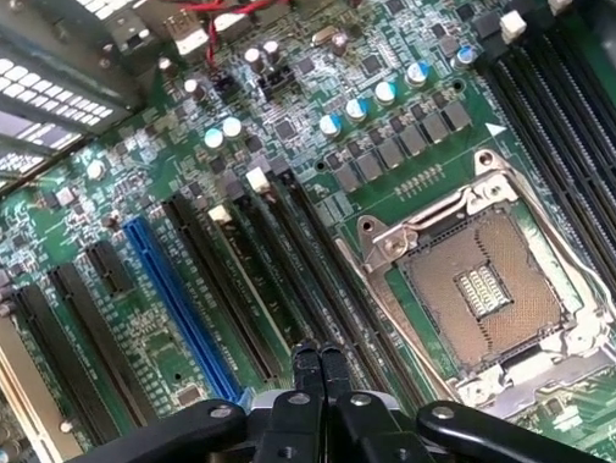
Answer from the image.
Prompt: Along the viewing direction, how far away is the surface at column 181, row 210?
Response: 20.1 cm

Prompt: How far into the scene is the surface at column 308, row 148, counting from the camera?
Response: 20.8 cm

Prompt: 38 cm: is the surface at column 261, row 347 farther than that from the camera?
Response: No

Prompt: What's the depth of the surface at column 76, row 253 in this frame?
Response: 21.5 cm

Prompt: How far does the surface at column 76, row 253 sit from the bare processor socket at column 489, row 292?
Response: 18.4 cm

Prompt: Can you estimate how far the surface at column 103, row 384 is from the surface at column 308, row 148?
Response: 14.2 cm

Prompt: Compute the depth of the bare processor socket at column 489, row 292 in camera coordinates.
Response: 20.5 cm

